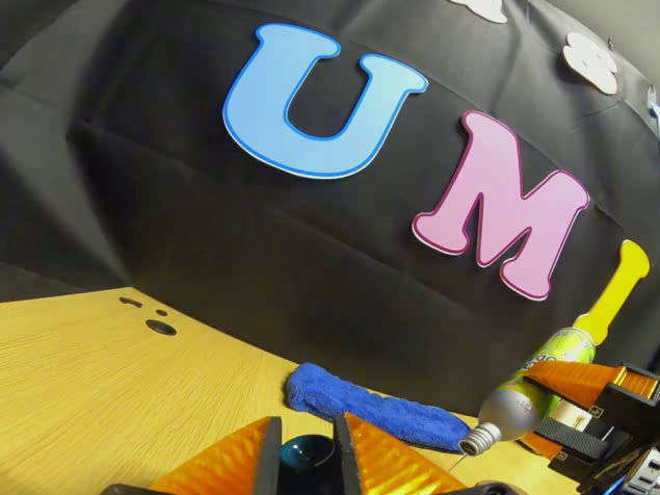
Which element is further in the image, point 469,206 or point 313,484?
point 469,206

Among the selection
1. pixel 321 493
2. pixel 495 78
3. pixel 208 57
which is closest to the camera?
pixel 321 493

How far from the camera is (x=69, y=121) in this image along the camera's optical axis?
46.5 cm

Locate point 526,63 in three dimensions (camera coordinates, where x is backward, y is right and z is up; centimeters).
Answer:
(-60.8, 50.3, 53.3)

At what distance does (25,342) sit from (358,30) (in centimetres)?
82.4

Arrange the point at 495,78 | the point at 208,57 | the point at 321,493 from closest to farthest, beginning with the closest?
the point at 321,493 < the point at 208,57 < the point at 495,78

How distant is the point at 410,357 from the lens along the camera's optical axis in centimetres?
61.1

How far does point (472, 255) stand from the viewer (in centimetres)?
59.1

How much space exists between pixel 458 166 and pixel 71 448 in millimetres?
707

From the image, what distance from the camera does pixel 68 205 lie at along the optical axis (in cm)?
48.5

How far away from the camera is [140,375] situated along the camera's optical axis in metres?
0.310

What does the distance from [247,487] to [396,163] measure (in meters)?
0.586

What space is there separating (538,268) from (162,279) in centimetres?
76.4

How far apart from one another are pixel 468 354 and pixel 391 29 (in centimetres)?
80.5

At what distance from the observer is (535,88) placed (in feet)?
1.998

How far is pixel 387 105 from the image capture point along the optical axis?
57.5 cm

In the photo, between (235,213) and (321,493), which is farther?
(235,213)

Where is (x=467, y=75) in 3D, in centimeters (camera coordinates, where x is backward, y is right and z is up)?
(-59.5, 30.6, 43.1)

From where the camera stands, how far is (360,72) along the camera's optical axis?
1.877 feet

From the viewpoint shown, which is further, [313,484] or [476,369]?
[476,369]

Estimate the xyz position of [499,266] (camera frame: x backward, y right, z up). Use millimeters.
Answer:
(-592, 333, -37)

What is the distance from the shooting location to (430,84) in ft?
1.929

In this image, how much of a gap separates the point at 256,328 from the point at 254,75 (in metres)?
0.552
